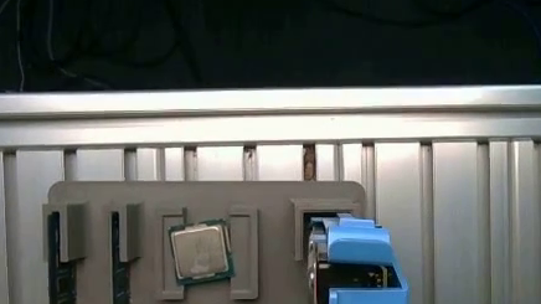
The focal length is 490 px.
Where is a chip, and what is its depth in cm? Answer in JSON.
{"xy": [200, 246], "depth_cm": 31.2}
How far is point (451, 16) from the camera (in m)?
1.143
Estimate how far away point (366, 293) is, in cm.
11.9
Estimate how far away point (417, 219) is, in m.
0.338
